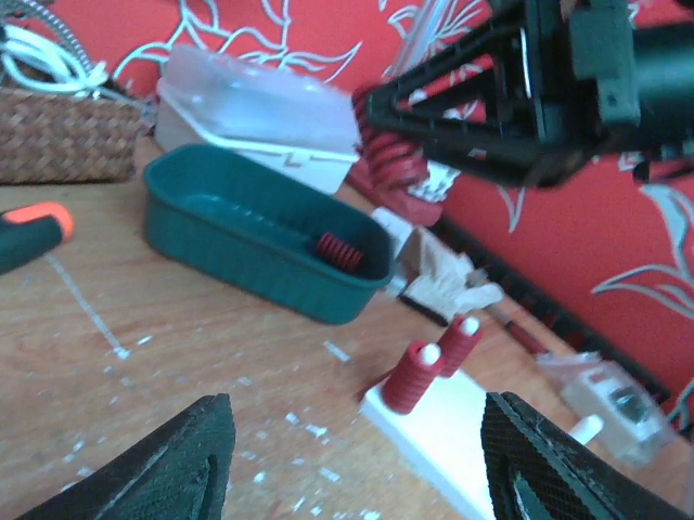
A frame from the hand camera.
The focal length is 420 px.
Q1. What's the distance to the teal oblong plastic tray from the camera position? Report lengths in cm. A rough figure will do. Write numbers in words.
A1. Fifty centimetres.

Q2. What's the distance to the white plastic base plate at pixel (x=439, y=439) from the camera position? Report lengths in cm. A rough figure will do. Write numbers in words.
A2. Thirty-two centimetres.

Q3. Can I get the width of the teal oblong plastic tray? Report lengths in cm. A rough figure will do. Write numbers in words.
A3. Twenty-two centimetres.

